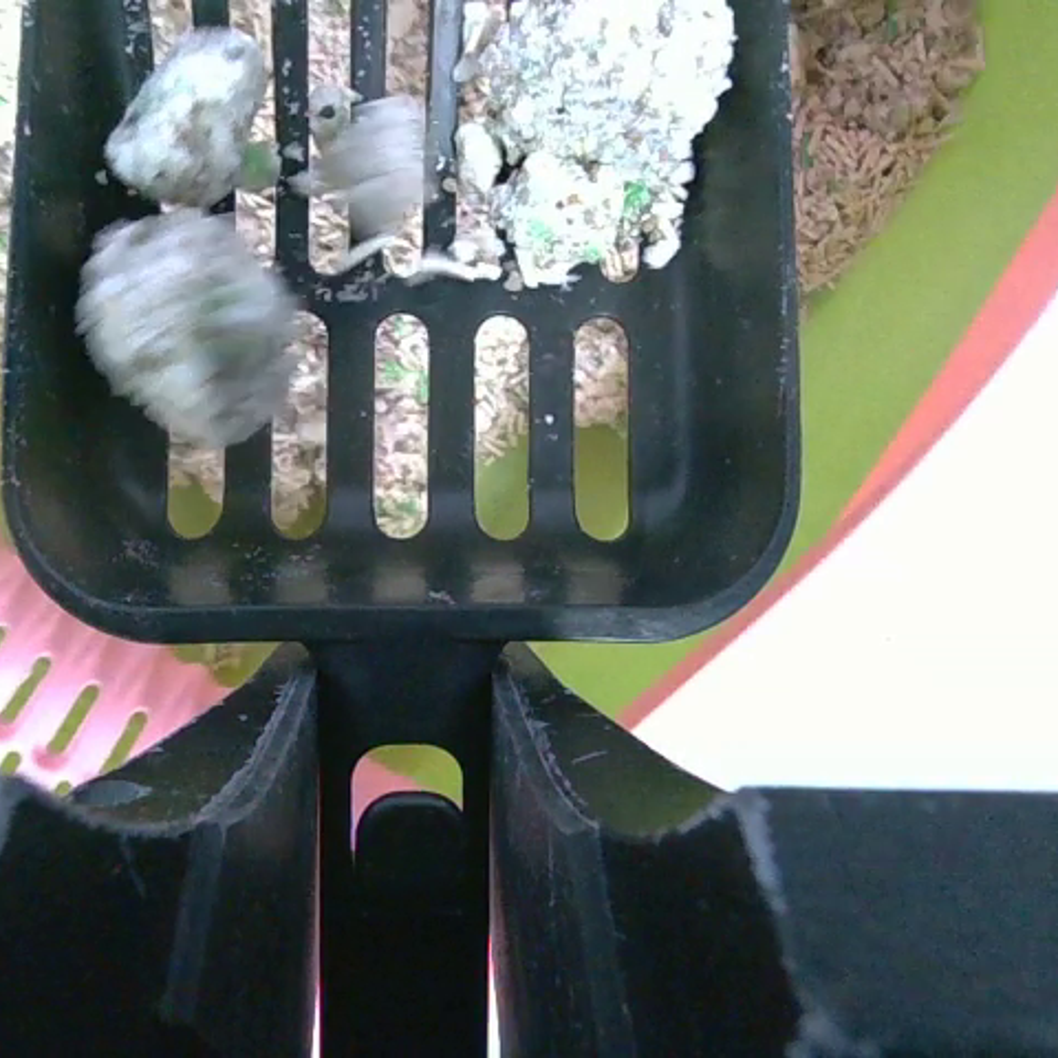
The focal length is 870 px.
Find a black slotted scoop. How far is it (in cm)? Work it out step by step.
Location: (406, 622)
Endpoints: (9, 521), (792, 521)
Apparent span = 792 - 9 = 783 px
Physical span ≈ 10.0 cm
Distance from the camera = focal length × physical span / apparent span = 870 × 10.0 / 783 = 11.1 cm
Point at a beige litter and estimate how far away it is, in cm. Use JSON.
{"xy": [880, 67], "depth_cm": 23.2}
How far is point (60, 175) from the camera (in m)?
0.12
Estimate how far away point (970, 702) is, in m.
0.28
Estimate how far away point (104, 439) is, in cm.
12.9
